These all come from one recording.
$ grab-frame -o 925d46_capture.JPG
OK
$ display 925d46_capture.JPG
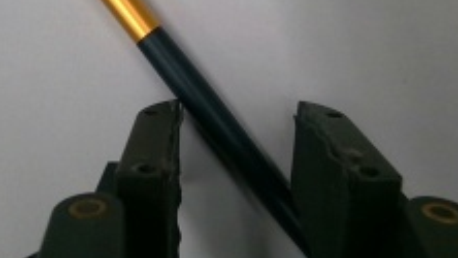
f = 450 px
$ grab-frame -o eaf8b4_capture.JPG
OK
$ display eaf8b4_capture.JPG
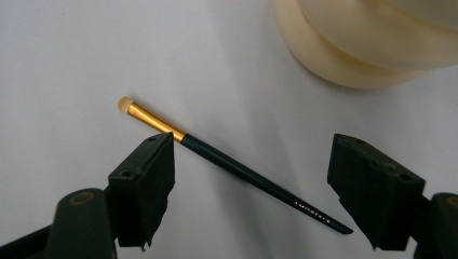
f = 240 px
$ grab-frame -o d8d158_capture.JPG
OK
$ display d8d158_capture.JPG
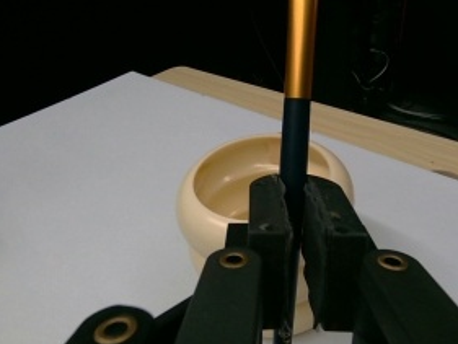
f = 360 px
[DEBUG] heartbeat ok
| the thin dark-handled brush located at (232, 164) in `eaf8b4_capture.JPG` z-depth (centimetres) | 13.5 |
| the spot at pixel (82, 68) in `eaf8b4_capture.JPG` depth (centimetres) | 14.1 |
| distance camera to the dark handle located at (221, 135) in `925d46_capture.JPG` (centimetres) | 10.9 |
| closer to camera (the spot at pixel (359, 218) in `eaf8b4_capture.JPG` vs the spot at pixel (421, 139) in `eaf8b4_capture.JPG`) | spot at pixel (359, 218) in `eaf8b4_capture.JPG` |
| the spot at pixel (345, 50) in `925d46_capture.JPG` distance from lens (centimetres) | 11.1 |
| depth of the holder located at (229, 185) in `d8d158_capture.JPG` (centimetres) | 24.8 |
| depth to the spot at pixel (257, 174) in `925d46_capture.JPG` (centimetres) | 11.2 |
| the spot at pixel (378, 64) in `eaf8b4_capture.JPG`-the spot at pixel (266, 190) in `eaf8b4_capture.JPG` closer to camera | spot at pixel (378, 64) in `eaf8b4_capture.JPG` |
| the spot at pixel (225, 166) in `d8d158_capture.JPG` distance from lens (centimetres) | 23.8 |
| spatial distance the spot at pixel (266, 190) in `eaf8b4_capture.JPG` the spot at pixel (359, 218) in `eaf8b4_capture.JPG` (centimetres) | 6.0 |
